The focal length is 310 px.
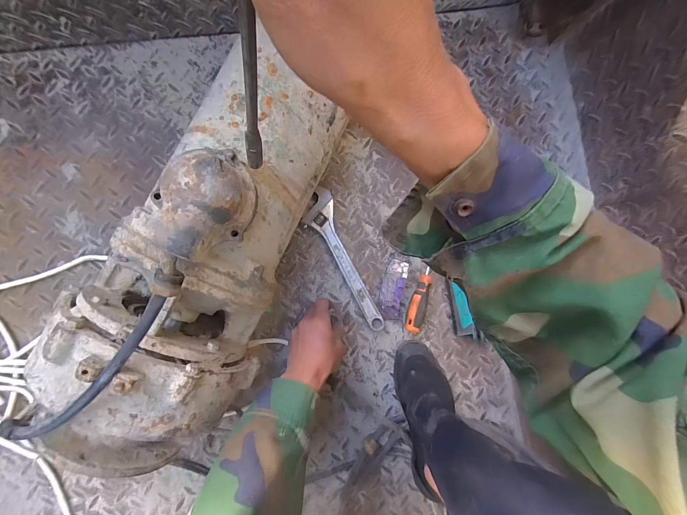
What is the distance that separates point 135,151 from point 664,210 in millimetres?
914

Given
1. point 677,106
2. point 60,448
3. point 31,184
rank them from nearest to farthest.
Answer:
point 60,448
point 677,106
point 31,184

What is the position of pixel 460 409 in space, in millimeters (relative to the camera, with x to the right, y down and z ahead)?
(225, 293, 604)

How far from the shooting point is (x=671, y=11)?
1.532 feet

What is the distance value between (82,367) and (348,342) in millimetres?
396

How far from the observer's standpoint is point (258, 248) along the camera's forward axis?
396 mm

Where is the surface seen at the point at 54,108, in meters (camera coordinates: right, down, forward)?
(-0.505, -0.260, 0.548)

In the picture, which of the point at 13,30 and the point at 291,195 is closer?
the point at 291,195

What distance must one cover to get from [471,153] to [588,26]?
0.713m

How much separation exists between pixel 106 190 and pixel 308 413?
0.522m

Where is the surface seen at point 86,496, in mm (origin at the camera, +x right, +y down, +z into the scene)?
(-452, 420, 553)

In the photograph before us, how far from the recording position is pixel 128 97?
56.3 cm

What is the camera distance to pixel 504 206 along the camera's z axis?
15.8 cm

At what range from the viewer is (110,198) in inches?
22.19

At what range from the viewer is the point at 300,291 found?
590 mm

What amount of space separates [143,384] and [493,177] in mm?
370

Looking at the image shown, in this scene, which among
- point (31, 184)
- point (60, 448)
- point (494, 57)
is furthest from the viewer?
point (494, 57)

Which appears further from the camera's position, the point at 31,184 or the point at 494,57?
the point at 494,57

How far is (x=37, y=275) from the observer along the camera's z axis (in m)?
0.540

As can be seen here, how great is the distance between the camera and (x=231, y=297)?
37.6 centimetres

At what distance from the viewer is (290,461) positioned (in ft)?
1.172

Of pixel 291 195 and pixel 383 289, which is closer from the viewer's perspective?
pixel 291 195

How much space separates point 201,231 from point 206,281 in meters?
0.082
